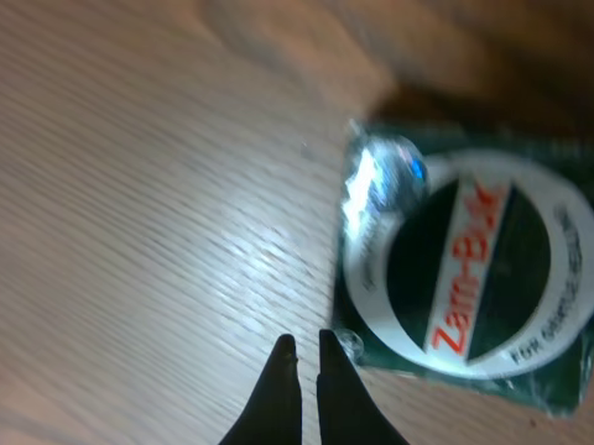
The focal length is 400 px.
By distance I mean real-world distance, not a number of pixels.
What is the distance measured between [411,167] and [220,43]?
0.067 meters

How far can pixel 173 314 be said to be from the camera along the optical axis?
0.490 feet

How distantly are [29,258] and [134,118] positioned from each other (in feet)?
0.263

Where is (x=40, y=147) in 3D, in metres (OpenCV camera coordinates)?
(-0.092, -0.027, 0.143)

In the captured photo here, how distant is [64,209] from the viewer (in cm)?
14.8

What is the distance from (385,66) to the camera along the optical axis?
10.5cm

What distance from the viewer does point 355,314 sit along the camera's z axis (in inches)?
4.01

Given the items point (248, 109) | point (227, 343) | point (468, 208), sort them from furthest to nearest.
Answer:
point (227, 343) > point (248, 109) > point (468, 208)

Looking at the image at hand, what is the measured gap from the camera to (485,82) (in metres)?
0.100

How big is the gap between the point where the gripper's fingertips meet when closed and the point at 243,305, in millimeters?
49

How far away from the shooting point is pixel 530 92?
9.8 cm

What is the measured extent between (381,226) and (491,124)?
0.134 ft

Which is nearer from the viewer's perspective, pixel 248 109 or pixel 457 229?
pixel 457 229

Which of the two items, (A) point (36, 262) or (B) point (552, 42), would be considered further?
(A) point (36, 262)

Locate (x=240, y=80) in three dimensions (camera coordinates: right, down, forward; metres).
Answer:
(-0.016, -0.041, 0.117)

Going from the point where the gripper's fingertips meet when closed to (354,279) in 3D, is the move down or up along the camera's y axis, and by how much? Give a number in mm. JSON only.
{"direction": "up", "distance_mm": 20}

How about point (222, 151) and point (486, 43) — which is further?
point (222, 151)

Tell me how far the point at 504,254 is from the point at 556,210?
1.4 cm

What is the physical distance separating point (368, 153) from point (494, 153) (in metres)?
0.026

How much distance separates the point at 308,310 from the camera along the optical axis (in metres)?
0.134

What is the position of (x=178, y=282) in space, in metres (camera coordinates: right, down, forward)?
(-0.042, 0.022, 0.144)

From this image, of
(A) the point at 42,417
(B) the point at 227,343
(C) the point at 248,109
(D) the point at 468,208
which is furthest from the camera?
(A) the point at 42,417

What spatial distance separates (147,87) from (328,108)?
2.28 inches

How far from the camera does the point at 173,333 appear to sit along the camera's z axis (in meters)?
0.152

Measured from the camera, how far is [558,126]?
0.325 ft

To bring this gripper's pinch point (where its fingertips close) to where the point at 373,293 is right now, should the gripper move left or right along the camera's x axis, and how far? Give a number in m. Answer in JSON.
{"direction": "right", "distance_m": 0.019}

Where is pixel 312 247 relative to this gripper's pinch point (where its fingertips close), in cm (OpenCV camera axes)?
(0.5, -2.7, 3.2)
